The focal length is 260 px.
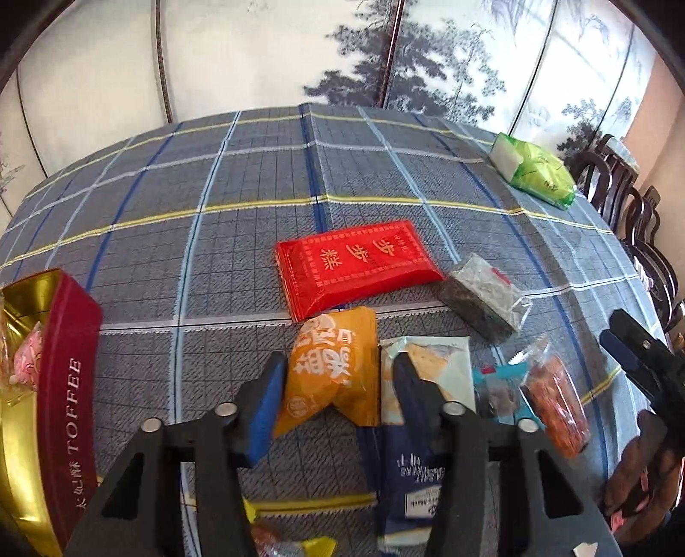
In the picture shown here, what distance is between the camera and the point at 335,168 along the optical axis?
0.252 metres

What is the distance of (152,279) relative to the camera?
6.32 inches

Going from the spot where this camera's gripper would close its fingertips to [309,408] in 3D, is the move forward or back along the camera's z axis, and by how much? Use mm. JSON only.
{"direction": "back", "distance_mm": 25}

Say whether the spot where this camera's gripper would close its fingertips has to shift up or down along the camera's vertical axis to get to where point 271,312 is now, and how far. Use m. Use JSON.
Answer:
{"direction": "up", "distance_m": 0.022}

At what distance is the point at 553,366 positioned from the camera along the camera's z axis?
0.137 m

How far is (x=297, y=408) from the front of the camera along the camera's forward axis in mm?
105

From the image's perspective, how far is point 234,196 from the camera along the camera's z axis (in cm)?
21.6

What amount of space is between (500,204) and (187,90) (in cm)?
63.5

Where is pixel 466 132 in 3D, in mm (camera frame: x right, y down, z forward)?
(242, -307, 400)

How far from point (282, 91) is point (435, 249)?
512mm

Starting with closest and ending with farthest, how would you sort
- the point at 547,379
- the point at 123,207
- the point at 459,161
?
1. the point at 547,379
2. the point at 123,207
3. the point at 459,161

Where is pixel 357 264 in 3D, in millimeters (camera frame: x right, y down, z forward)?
(11, -17, 168)

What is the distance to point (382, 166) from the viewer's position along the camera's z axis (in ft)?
0.876

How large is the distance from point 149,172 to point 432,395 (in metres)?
0.359

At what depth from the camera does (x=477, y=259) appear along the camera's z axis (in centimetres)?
16.6

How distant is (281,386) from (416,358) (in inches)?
2.84

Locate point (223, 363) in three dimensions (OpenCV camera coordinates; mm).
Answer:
(-67, 41, 137)

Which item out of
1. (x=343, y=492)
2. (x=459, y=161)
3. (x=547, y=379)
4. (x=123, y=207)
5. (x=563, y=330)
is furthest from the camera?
(x=459, y=161)

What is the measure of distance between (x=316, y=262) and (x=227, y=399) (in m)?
0.099

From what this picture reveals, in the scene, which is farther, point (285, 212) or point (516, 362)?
point (285, 212)

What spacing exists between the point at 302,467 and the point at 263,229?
16.6 centimetres

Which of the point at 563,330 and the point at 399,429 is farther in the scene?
the point at 563,330

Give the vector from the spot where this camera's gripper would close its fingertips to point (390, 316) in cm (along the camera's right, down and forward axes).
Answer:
(3.2, -1.9, 3.5)

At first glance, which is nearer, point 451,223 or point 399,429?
point 399,429

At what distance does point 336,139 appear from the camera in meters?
0.295

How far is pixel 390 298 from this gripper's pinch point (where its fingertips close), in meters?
0.061

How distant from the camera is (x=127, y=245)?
0.573 feet
